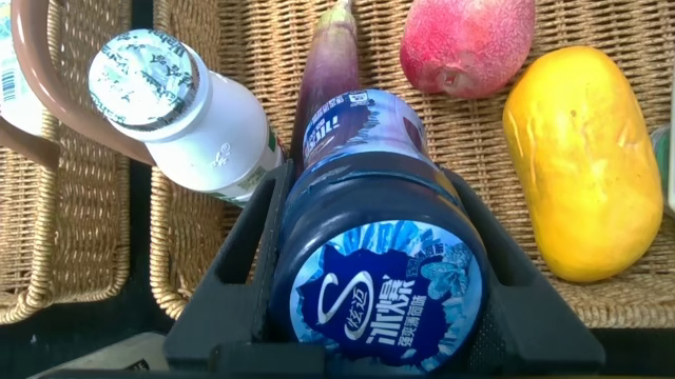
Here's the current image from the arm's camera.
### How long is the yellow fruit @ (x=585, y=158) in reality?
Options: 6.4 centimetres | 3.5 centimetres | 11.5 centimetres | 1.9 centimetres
11.5 centimetres

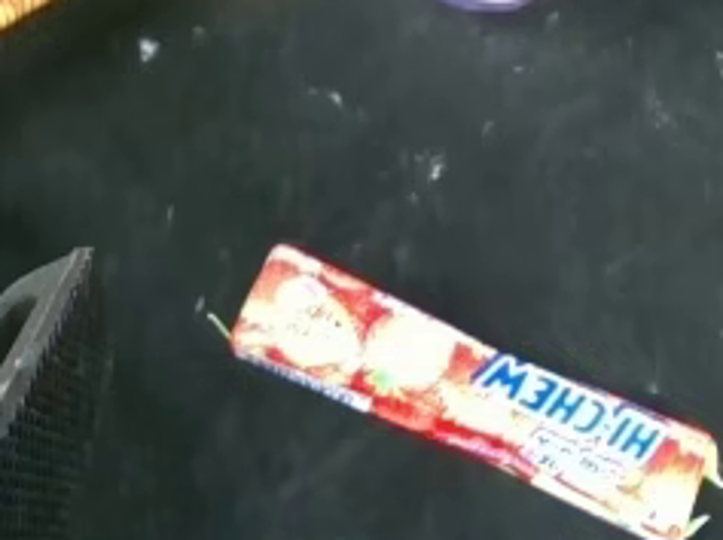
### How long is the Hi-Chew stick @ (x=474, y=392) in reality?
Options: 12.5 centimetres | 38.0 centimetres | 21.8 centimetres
12.5 centimetres

